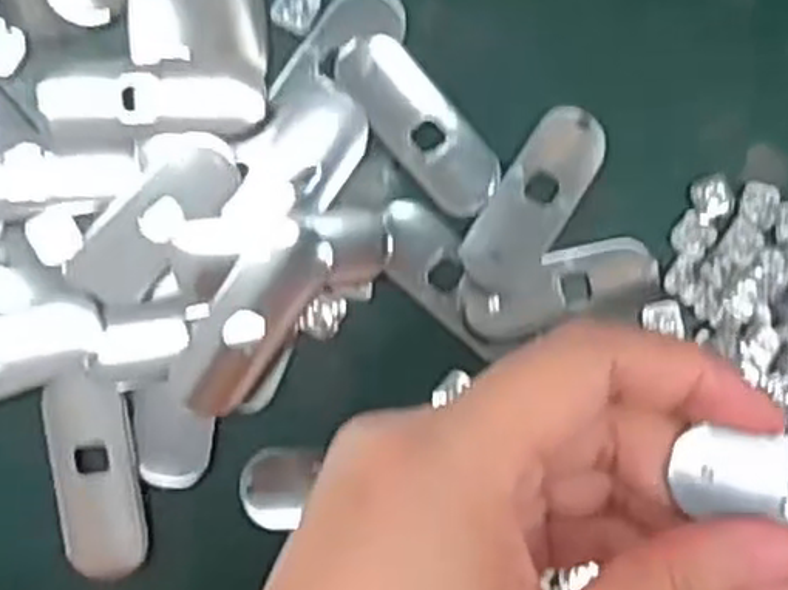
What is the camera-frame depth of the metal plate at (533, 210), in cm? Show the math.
Opposite edges: (588, 111), (479, 287)
Actual size across the view ≈ 5.2 cm
Size in pixels = √((588 - 479)² + (287 - 111)²) = 207 px
Focal length ≈ 1020 px
Distance from the camera = focal length × actual size / size in pixels = 1020 × 5.2 / 207 = 25.6 cm
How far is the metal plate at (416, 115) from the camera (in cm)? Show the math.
Opposite edges: (350, 43), (485, 204)
Actual size across the view ≈ 5.2 cm
Size in pixels = √((485 - 350)² + (204 - 43)²) = 210 px
Distance from the camera = focal length × actual size / size in pixels = 1020 × 5.2 / 210 = 25.3 cm
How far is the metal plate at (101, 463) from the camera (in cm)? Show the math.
Opposite edges: (78, 369), (113, 580)
Actual size across the view ≈ 5.1 cm
Size in pixels = √((113 - 78)² + (580 - 369)²) = 214 px
Distance from the camera = focal length × actual size / size in pixels = 1020 × 5.1 / 214 = 24.3 cm
